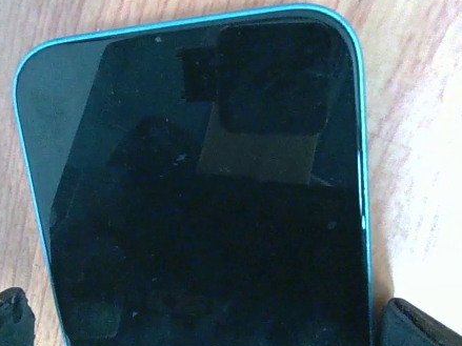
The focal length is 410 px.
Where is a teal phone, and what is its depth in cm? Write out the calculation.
Pixel: (207, 205)
Edge pixels: (40, 227), (369, 212)
Span in the image = sqrt((369 - 40)^2 + (227 - 212)^2) = 329 px
Real span: about 7.5 cm
Distance = focal length * real span / span in the image = 410 * 7.5 / 329 = 9.3 cm
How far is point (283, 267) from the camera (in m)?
0.089
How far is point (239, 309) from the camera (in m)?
0.093
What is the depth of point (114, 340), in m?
0.103
